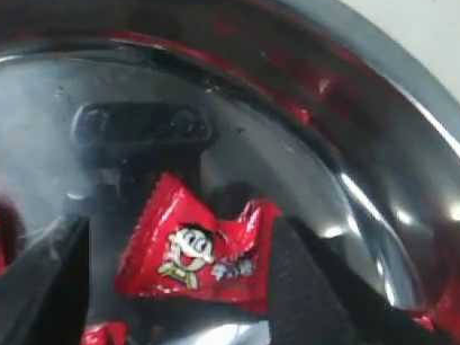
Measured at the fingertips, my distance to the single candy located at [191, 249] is 2.2 centimeters.
